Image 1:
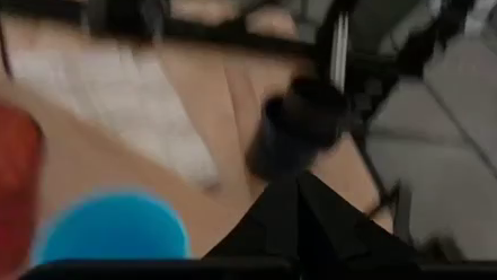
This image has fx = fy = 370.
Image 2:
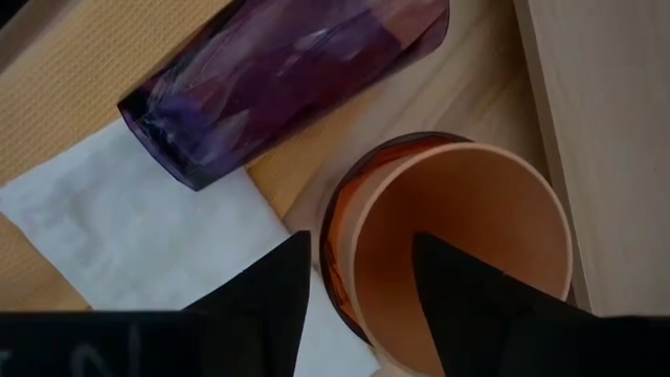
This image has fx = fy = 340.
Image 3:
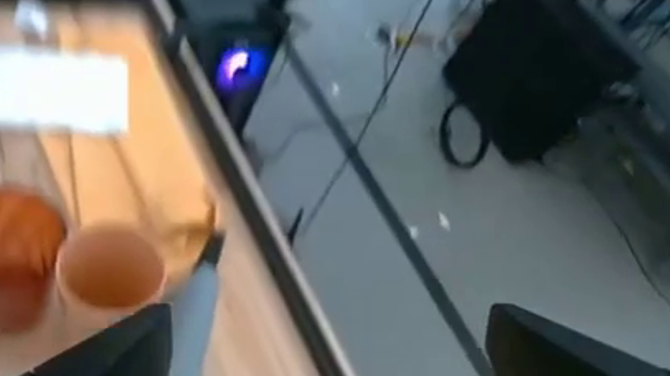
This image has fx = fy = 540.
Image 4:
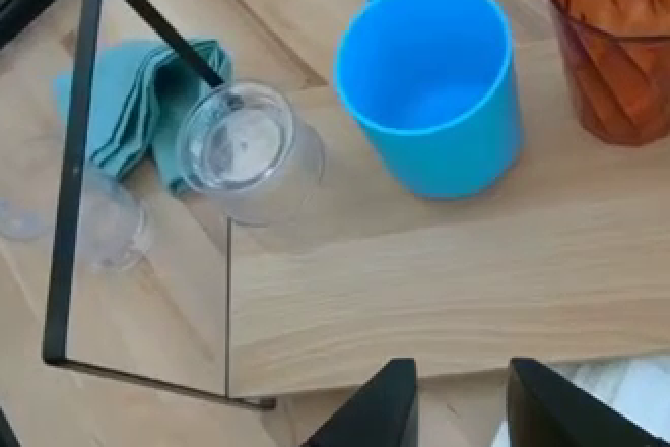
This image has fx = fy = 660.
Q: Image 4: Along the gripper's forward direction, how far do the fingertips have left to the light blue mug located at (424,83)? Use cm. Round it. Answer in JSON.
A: {"estimate_cm": 30}
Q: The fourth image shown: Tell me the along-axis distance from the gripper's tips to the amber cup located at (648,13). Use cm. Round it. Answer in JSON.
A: {"estimate_cm": 28}
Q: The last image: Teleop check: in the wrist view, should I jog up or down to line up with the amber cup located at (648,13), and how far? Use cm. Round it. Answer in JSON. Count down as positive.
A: {"down_cm": -6}
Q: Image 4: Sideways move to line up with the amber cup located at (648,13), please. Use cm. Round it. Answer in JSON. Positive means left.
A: {"left_cm": -11}
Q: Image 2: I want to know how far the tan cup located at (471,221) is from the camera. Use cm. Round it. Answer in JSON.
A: {"estimate_cm": 15}
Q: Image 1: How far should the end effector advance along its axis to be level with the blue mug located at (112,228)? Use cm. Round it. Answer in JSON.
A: {"estimate_cm": 11}
